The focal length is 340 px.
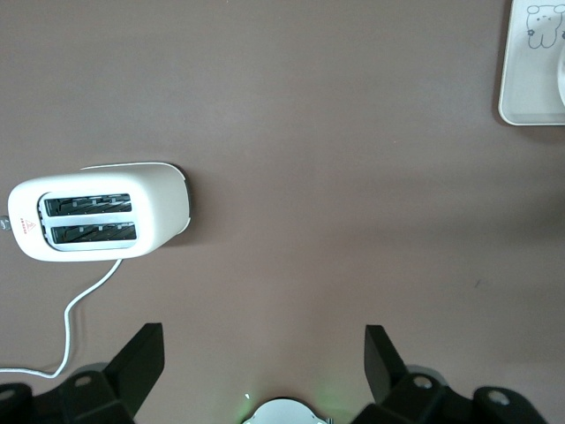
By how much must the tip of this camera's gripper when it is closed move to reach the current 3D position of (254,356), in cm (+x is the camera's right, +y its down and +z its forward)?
(-5.3, 22.7, 53.8)

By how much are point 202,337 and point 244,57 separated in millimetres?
541

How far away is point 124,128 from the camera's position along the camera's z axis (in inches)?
24.08

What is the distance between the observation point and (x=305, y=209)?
2.067 ft

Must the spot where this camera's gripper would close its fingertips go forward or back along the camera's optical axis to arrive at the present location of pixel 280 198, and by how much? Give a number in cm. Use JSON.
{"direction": "forward", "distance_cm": 46.3}

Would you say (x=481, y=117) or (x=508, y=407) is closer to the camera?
(x=508, y=407)

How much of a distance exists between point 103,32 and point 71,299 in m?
0.514

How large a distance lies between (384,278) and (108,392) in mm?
602

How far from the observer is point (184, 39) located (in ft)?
1.882

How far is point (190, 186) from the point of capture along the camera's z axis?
630 millimetres

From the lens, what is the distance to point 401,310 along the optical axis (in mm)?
665

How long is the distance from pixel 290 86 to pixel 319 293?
1.266 ft

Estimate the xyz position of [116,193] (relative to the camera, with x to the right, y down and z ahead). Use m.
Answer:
(-0.241, -0.031, 0.485)

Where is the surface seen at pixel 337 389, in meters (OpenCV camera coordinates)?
(0.109, 0.362, 0.711)

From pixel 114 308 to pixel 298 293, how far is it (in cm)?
37.8

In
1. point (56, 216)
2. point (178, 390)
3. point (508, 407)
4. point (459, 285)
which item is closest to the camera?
point (508, 407)

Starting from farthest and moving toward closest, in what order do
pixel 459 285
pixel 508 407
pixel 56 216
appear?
pixel 459 285 > pixel 56 216 > pixel 508 407

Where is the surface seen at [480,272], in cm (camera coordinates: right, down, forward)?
(36.9, 10.7, 64.1)

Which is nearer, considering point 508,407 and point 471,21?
point 508,407

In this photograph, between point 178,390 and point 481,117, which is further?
point 178,390

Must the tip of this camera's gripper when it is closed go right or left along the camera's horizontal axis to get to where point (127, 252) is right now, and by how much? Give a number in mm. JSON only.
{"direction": "left", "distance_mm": 220}

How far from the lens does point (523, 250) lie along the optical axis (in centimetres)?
62.8

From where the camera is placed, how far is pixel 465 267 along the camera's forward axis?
25.21 inches

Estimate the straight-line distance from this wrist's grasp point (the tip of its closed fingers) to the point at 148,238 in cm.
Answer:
38.0

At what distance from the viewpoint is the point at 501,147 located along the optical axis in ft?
1.935

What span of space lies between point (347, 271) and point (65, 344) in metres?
0.601

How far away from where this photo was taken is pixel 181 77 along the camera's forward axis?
0.588 metres
